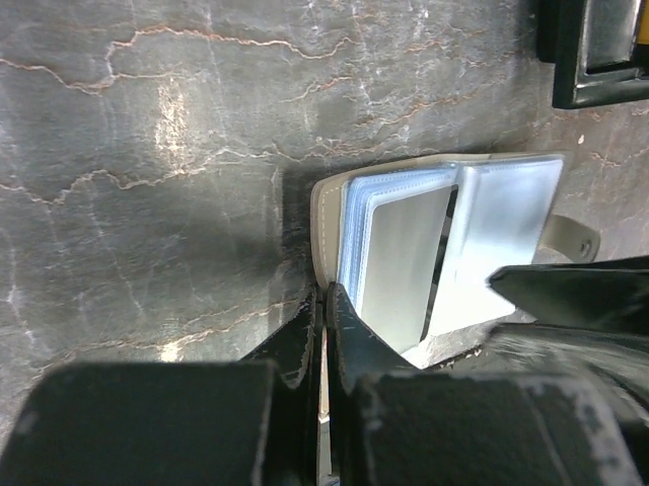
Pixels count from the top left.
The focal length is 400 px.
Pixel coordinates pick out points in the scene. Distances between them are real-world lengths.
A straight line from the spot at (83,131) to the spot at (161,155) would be 0.7 inches long.
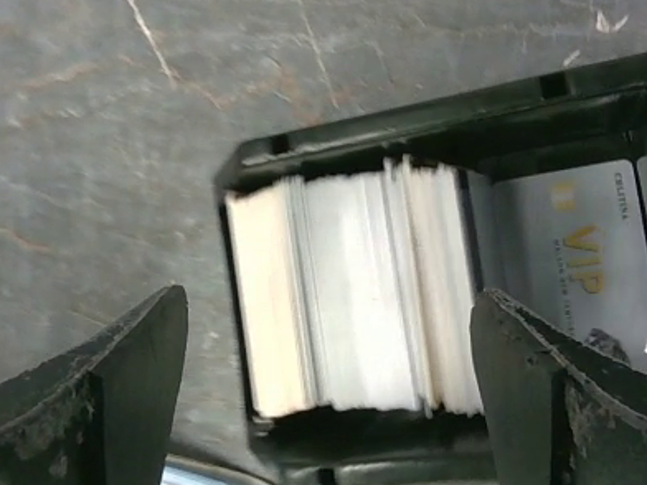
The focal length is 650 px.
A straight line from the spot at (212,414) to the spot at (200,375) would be 0.8 inches long.
